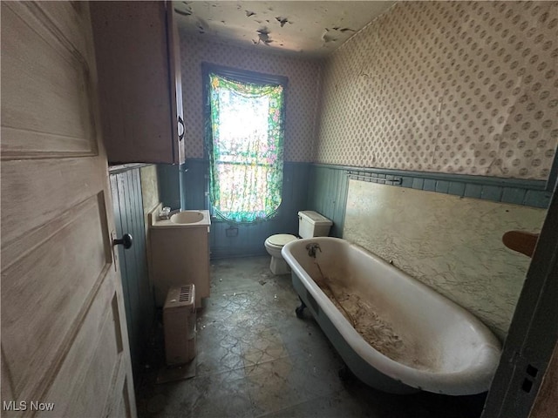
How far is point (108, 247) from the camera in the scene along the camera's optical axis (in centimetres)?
72

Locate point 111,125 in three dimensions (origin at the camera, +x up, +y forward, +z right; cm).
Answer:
(26, 70, -53)

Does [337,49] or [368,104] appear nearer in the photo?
[368,104]

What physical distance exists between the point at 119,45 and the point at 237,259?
2697 mm

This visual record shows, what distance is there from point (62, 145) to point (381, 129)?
2.10 meters

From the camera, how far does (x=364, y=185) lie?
85.3 inches

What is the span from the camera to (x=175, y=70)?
2.50ft

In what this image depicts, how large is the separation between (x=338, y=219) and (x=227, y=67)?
2210mm

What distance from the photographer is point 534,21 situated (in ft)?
3.44

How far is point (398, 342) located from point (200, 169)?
2.64 m

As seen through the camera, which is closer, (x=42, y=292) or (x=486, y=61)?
(x=42, y=292)

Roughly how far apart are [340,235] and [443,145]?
1.35 meters

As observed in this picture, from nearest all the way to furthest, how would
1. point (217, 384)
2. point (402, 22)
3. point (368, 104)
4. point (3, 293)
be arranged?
point (3, 293) → point (217, 384) → point (402, 22) → point (368, 104)

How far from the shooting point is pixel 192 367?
1.49 m

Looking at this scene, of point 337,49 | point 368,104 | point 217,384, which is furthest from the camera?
point 337,49

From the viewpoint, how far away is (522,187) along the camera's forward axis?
1.10 metres

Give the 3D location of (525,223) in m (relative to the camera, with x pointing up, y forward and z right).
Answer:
(-0.07, 1.10, 1.21)

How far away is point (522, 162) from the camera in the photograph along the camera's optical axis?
1.11m

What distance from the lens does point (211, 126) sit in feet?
8.85

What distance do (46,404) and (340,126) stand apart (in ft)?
9.12

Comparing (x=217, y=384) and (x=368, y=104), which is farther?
(x=368, y=104)

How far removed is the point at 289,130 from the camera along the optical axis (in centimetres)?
302

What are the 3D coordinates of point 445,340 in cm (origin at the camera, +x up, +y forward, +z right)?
(-78, 132, 98)
